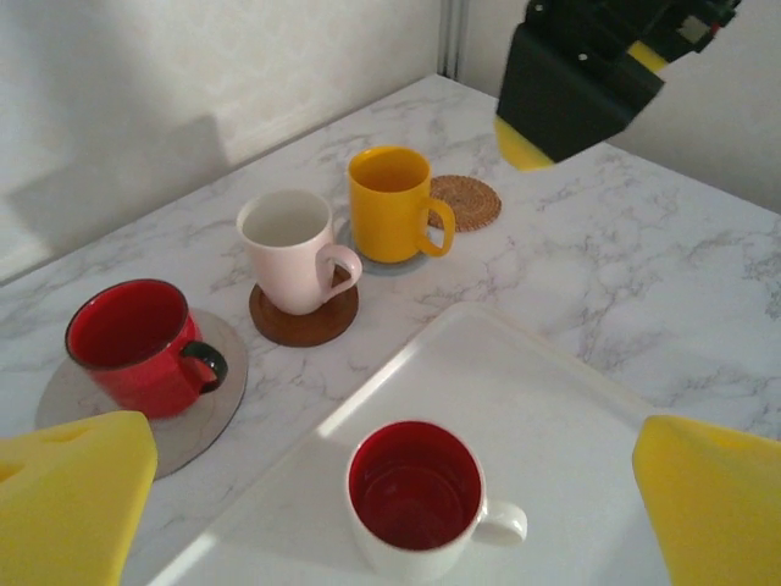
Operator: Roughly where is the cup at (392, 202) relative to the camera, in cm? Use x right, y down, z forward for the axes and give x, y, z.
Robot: [0.3, -8.2, 44.2]
